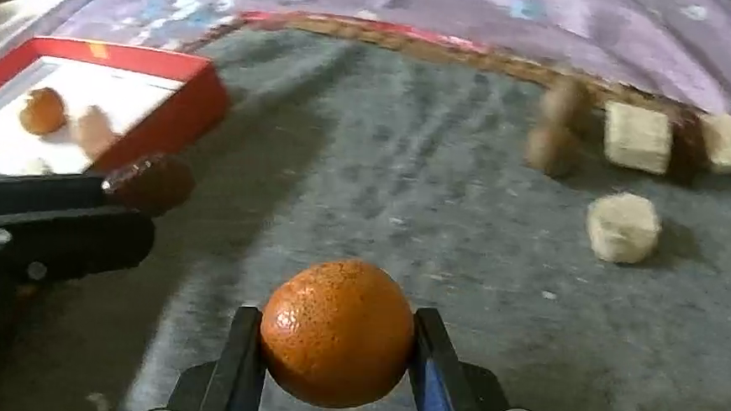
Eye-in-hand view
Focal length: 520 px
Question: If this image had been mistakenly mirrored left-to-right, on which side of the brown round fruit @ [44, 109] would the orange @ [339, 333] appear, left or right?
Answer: Left.

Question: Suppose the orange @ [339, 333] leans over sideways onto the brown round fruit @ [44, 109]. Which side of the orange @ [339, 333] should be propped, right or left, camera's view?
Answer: Left.

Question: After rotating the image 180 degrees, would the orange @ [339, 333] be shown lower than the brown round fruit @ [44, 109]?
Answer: No.

